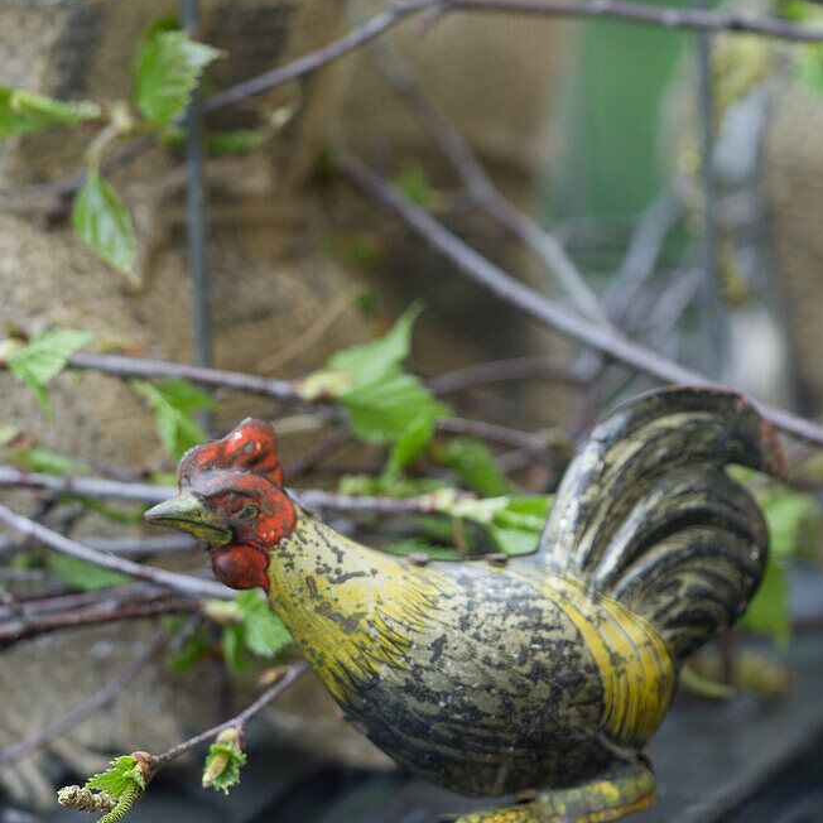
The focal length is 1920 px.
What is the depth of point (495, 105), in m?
0.534
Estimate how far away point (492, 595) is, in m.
0.320
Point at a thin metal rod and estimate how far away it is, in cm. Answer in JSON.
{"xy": [703, 66], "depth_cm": 42.2}
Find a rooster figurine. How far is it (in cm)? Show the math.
Position in the image: (514, 621)
Endpoints: (225, 582), (759, 582)
Span in the image = 759 − 225 = 534 px
Actual span ≈ 8.9 cm
Distance = focal length × actual span ÷ span in the image = 1920 × 8.9 ÷ 534 = 32.0 cm
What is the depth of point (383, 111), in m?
0.515
